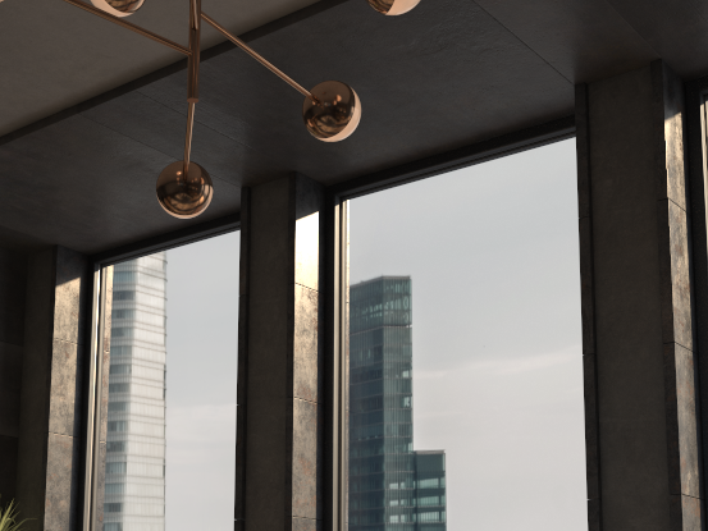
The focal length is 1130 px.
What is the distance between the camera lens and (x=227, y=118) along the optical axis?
5.42 meters

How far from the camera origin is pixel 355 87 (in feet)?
16.9

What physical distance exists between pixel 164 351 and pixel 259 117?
189 cm

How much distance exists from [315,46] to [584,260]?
143cm

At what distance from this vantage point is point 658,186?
190 inches

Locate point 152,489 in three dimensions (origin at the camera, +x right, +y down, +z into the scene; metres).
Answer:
(-1.18, 1.31, 6.48)

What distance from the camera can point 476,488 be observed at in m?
5.26

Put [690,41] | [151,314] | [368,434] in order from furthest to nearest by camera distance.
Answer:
[151,314] → [368,434] → [690,41]

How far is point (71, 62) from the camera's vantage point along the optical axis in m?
4.97

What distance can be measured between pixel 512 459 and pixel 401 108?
1684 mm

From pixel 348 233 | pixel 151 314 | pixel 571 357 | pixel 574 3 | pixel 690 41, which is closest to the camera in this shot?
pixel 574 3

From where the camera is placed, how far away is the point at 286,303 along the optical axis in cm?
588

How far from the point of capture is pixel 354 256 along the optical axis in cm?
604

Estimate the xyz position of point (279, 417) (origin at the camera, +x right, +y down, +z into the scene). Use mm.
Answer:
(-374, 770, 5709)

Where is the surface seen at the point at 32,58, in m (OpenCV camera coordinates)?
(-1.38, -0.89, 4.93)

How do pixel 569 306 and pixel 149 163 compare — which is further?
pixel 149 163

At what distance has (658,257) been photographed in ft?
15.7

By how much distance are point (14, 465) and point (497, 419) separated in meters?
3.23

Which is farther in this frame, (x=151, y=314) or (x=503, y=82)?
(x=151, y=314)

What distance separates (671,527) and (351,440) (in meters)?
1.83

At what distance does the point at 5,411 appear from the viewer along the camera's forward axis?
22.6 ft

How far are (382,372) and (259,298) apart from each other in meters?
0.78

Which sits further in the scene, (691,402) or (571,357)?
(571,357)
